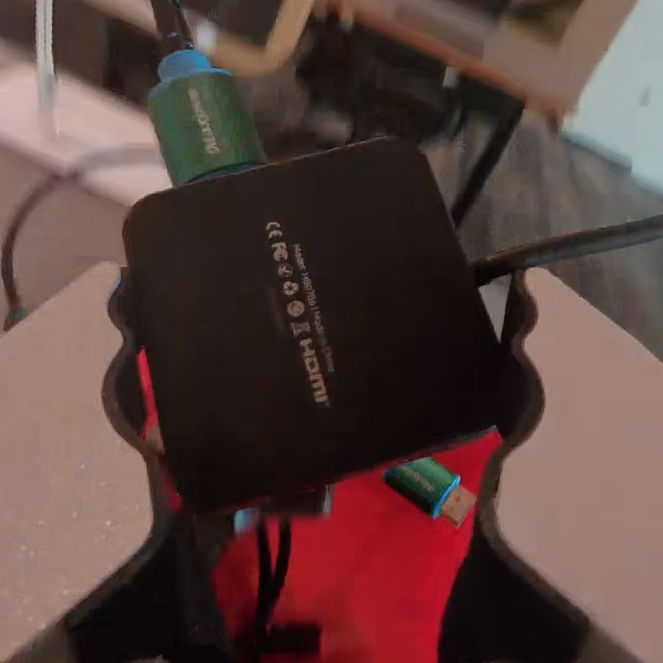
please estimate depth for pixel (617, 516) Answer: Approximately 7.7 cm.
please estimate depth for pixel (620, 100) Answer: Approximately 445.4 cm.
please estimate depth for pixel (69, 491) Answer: Approximately 7.8 cm.
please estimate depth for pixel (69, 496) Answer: Approximately 7.7 cm.
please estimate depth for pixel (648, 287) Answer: Approximately 311.7 cm.
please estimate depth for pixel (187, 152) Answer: Approximately 14.3 cm.
